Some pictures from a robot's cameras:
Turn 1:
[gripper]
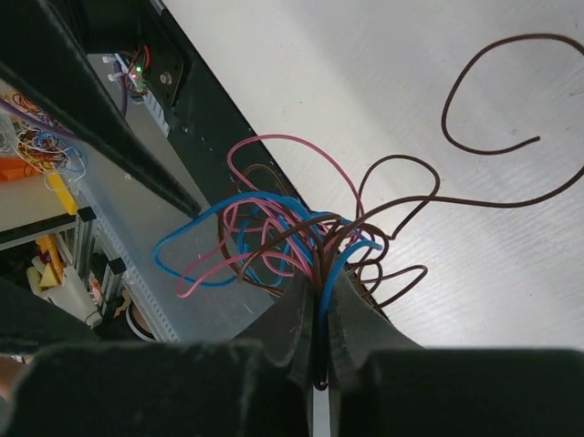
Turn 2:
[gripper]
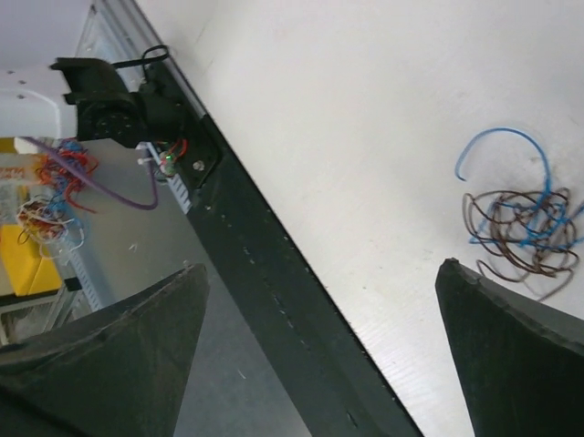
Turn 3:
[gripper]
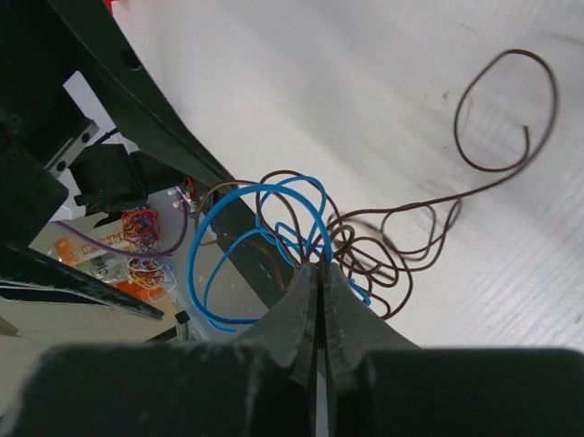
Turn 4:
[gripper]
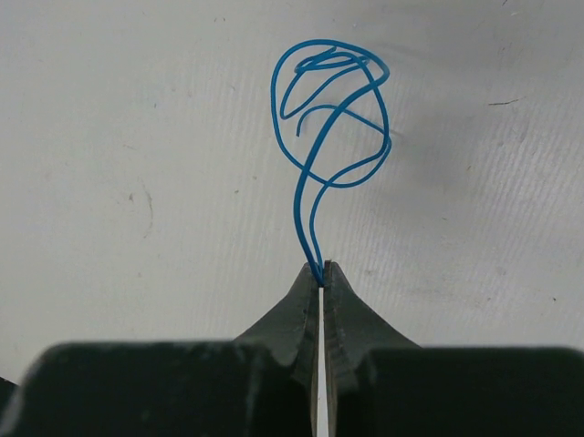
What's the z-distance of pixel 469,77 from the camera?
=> ~0.190 meters
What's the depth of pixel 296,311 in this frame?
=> ~0.095 meters
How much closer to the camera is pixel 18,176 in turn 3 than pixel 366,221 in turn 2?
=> 0.199 meters
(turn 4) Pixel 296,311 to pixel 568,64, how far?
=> ~0.177 meters
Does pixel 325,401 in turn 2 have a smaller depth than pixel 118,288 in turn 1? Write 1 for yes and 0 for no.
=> 1
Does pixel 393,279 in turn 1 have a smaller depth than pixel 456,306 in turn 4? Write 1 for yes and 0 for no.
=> 0
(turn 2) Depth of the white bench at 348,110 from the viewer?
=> ~0.388 meters
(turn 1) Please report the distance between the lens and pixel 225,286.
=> ~0.521 meters
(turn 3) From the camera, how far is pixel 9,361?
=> ~2.498 meters
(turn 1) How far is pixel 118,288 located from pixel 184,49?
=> ~0.585 meters
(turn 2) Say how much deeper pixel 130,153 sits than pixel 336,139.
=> ~0.262 meters
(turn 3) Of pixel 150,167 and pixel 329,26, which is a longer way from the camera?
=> pixel 150,167
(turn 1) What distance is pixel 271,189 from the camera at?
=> ~0.389 meters
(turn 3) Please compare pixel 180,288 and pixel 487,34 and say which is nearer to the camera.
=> pixel 487,34
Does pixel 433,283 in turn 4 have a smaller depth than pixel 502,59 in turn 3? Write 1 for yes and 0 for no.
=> 0
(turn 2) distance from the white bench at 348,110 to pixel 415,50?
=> ~0.082 meters
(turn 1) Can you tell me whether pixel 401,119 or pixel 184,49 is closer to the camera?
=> pixel 401,119
